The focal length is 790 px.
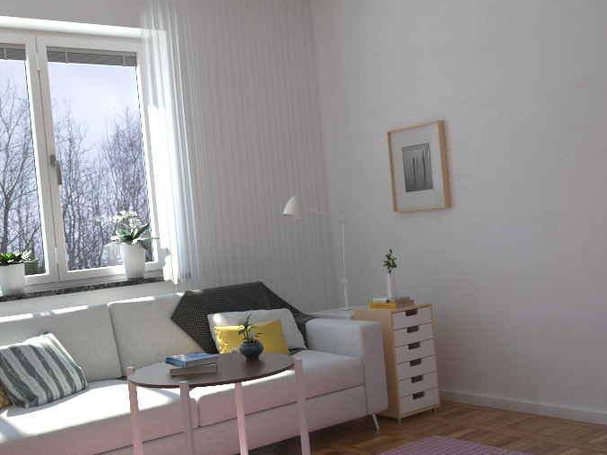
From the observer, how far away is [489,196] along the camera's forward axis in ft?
15.2

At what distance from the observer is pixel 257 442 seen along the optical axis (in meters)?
3.81

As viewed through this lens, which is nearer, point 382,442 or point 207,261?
point 382,442

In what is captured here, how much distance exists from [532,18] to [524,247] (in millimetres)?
1239

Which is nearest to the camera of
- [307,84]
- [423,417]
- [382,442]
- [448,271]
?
[382,442]

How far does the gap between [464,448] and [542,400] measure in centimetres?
77

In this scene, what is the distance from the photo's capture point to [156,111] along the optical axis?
4.78m

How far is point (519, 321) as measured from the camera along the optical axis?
14.8 ft

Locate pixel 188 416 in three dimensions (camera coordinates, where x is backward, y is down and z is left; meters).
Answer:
(-2.60, 0.63, 0.38)

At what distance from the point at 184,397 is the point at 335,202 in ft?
10.5

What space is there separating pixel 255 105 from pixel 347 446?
230cm

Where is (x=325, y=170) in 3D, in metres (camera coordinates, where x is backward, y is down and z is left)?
(-5.70, -0.41, -0.15)

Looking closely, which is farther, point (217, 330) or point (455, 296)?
point (455, 296)

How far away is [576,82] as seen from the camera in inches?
164

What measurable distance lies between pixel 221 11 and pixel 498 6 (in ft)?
5.67

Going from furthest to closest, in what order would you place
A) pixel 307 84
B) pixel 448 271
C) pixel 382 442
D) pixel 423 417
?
pixel 307 84 → pixel 448 271 → pixel 423 417 → pixel 382 442

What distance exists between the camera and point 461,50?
4703mm

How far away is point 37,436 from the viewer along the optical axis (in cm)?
314

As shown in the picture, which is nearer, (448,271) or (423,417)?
(423,417)

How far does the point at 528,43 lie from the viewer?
4357 mm

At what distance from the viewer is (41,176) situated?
459 cm

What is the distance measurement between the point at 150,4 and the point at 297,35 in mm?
1132

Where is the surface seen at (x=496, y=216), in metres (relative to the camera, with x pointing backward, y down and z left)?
(-4.59, -0.06, -1.10)
